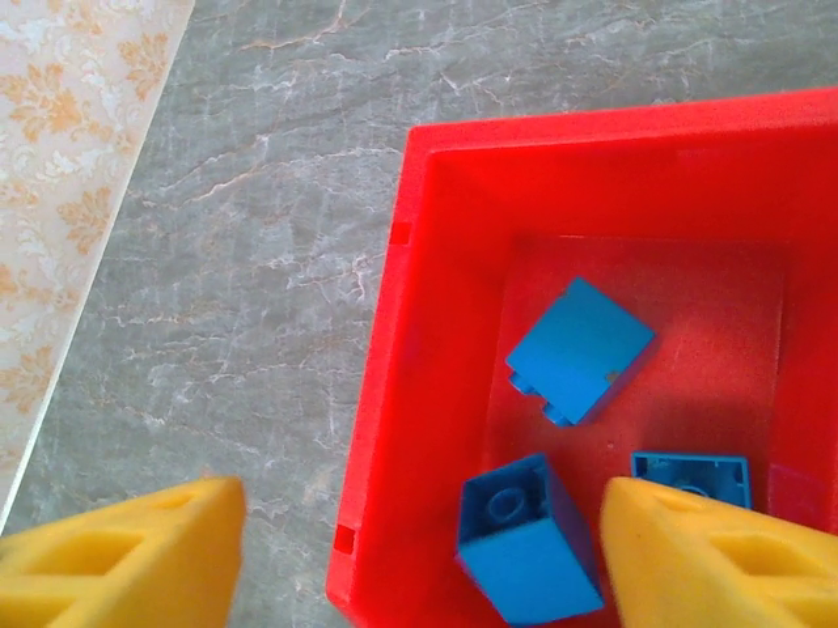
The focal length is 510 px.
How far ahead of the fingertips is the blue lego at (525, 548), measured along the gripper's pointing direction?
About 4.0 cm.
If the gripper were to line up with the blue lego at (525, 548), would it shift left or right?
I'd say right.
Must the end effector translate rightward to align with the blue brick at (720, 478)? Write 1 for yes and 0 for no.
1
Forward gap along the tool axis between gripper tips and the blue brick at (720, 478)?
4.5 cm along the approach axis.
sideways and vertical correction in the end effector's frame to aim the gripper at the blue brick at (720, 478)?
It's 8.7 cm right and 3.8 cm down.
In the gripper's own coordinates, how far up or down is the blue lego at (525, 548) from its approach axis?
You'd move 6.2 cm down.
